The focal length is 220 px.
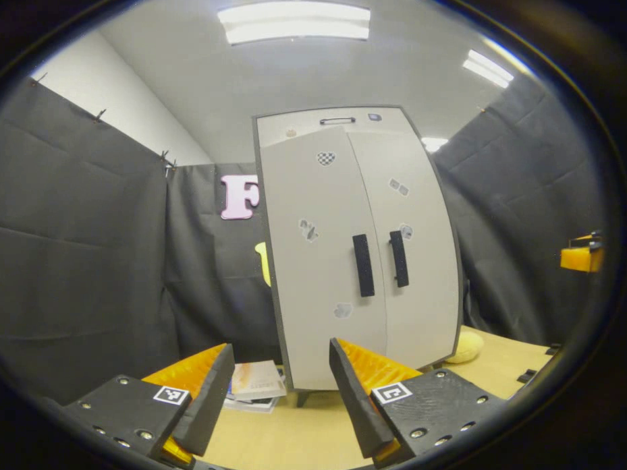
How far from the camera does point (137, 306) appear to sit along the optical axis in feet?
2.120

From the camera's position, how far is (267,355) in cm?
94.8

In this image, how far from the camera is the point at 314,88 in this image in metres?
1.844

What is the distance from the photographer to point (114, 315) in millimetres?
499

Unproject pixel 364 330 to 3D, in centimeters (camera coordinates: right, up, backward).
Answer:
(13.0, -25.5, -46.3)

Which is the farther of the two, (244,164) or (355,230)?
(244,164)

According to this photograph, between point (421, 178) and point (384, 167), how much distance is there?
126 millimetres

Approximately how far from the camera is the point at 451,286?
1.667 feet

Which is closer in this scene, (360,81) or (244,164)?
(244,164)

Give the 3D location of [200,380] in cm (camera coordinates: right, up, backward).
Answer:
(-5.6, -9.1, -7.9)

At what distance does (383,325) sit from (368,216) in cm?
29.9

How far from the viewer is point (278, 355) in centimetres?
95.7

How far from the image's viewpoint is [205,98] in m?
1.627

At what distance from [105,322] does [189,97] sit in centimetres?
233.6

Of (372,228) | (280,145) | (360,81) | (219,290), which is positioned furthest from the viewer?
(360,81)

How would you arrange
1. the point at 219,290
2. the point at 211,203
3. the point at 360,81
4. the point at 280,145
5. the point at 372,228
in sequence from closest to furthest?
the point at 372,228 < the point at 280,145 < the point at 219,290 < the point at 211,203 < the point at 360,81

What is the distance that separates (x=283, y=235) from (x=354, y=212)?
0.612 ft

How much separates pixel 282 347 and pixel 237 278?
0.632 metres

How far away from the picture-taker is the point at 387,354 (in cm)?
44.9

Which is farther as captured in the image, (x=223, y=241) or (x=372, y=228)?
(x=223, y=241)

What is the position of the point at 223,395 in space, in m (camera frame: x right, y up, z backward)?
(-0.049, -0.115, -0.090)

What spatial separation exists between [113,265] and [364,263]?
3.005 ft

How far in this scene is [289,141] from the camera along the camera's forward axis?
22.67 inches
